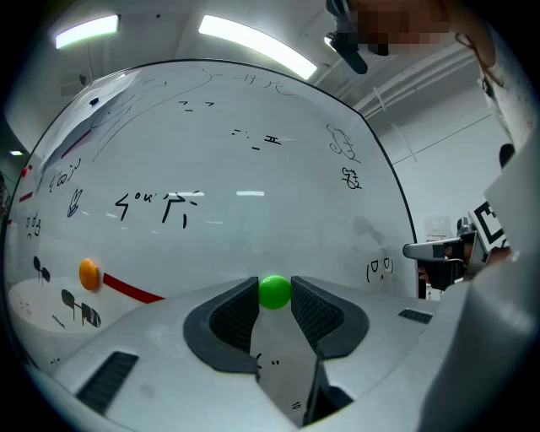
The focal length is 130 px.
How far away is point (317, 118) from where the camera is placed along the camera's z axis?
0.233 meters

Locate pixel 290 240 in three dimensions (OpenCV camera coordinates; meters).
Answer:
(0.019, 0.026, 0.126)

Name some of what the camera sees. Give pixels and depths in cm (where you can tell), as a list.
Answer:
- green magnet (274, 290): 10.1 cm
- orange magnet (89, 274)

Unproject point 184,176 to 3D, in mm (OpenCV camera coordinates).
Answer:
(-89, -39, 110)

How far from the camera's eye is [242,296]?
0.250 feet

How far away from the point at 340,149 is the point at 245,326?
0.297 meters

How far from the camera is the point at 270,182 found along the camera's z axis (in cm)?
14.0

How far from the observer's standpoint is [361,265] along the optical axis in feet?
0.485

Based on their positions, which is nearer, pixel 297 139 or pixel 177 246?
pixel 177 246

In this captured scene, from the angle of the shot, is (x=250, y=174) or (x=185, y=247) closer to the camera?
(x=185, y=247)

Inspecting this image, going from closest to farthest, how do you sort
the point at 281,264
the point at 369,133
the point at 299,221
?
the point at 281,264
the point at 299,221
the point at 369,133

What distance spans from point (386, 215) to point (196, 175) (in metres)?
0.329

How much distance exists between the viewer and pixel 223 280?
96 millimetres

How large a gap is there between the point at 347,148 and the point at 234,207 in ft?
0.867

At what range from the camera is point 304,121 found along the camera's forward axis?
0.209 meters

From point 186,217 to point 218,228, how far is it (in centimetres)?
3.0

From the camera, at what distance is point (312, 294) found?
0.073 metres

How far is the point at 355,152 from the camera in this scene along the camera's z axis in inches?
9.46
